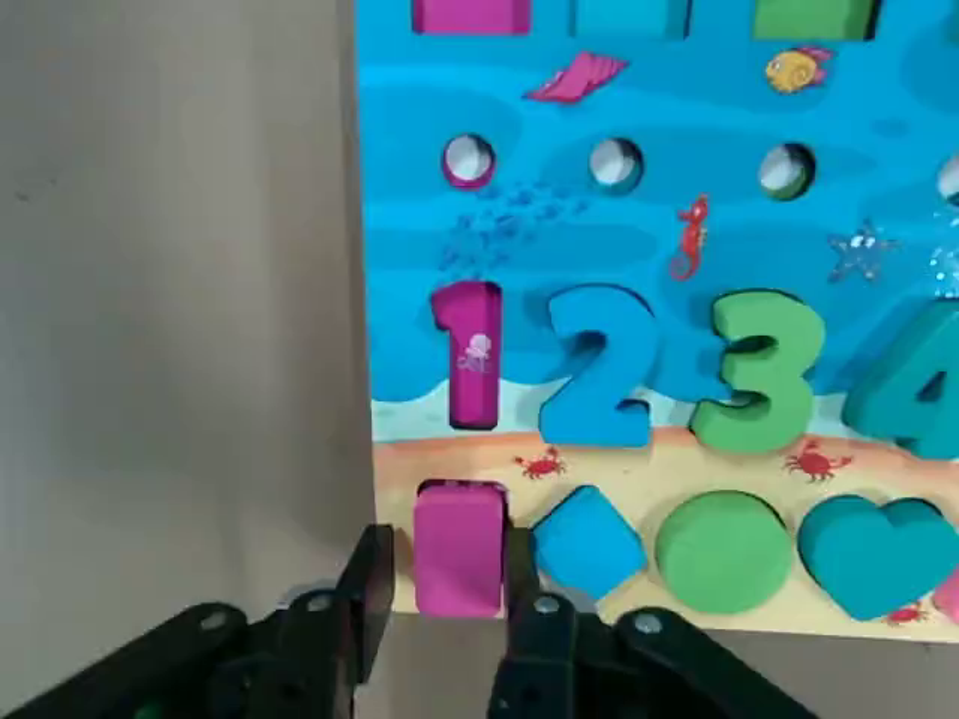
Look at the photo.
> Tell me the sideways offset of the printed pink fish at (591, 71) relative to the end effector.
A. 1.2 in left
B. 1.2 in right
B. 1.2 in right
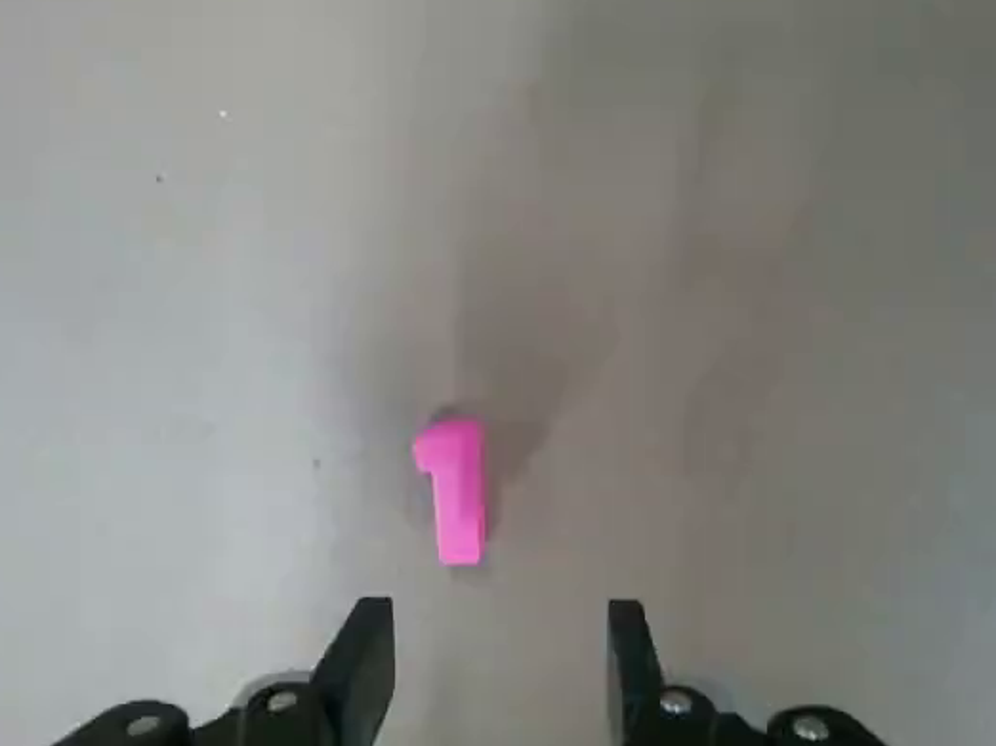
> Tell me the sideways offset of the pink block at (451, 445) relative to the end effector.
0.6 in left
